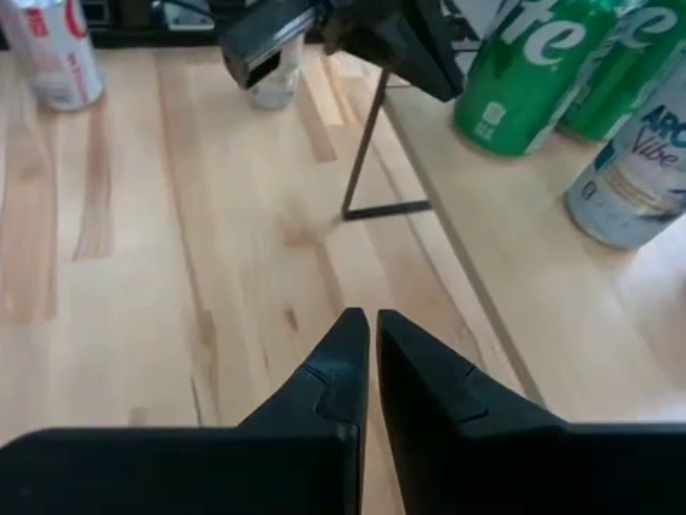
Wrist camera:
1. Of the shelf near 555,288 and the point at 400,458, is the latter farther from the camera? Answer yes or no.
no
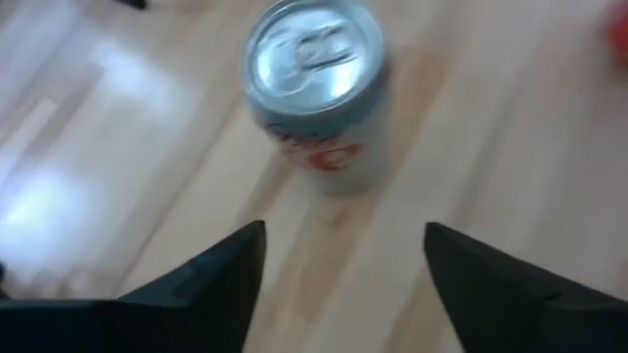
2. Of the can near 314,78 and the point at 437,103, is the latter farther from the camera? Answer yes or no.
yes
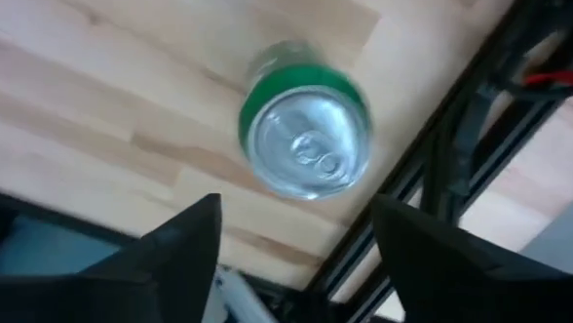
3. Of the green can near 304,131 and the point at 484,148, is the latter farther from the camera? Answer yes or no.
yes
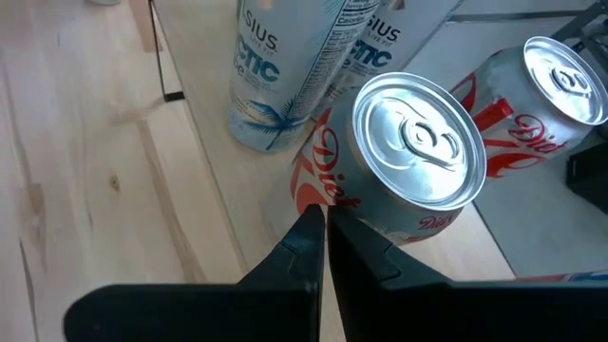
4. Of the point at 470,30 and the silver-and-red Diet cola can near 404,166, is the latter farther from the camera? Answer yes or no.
no
